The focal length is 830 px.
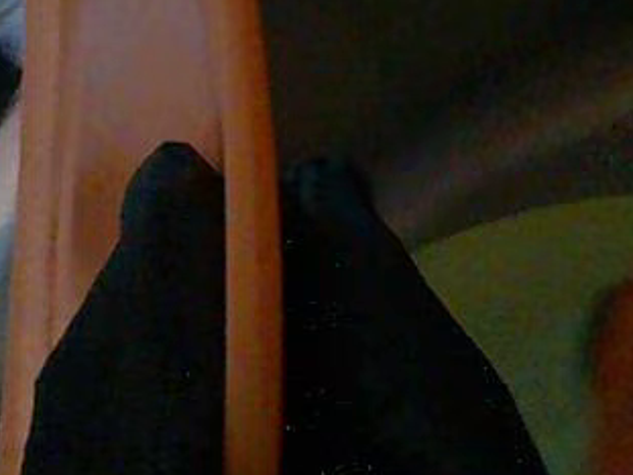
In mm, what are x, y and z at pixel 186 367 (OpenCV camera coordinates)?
(-10, 10, 63)

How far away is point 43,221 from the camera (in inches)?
6.81

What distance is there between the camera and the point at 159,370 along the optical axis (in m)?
0.062

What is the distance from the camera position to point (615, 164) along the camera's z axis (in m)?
0.387

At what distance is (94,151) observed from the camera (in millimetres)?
154

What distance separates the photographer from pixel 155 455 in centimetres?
5.8

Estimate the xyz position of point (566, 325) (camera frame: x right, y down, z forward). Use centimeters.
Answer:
(10.2, 3.4, 36.4)

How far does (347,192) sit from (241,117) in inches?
0.49

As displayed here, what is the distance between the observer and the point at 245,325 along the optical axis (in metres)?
0.067

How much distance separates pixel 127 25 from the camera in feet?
0.469

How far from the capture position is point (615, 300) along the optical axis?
0.354 metres

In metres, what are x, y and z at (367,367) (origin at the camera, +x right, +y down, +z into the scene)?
(0.004, 0.010, 0.065)

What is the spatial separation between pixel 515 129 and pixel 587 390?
132 millimetres

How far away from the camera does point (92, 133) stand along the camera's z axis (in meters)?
0.155
